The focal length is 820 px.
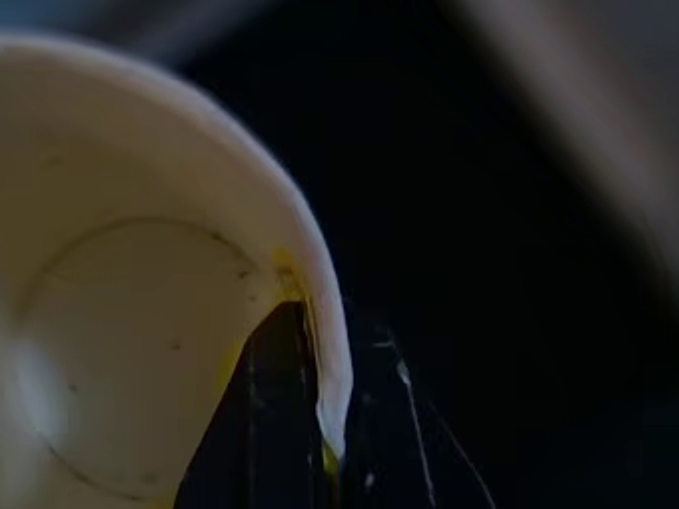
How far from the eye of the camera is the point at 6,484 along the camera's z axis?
5.25 inches

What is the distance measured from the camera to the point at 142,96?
7.7cm

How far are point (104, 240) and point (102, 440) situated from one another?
36 millimetres

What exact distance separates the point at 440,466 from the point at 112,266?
0.274 feet

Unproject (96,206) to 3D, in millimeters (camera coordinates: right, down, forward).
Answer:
(-40, -8, 130)

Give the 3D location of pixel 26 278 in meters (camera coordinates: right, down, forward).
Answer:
(-0.055, 0.004, 0.138)

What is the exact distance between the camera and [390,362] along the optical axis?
0.081 meters

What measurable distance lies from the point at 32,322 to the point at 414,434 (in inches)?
3.60

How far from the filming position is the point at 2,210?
0.404 ft

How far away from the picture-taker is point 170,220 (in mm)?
134

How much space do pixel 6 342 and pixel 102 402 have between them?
2.0 centimetres

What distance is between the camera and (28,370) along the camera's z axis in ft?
0.467

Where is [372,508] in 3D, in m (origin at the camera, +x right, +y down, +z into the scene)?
(0.003, 0.021, 0.069)

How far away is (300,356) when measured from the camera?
3.30 inches

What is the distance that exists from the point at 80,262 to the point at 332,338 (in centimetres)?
7.4

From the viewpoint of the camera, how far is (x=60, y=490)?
13.9 centimetres

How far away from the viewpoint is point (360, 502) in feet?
0.233
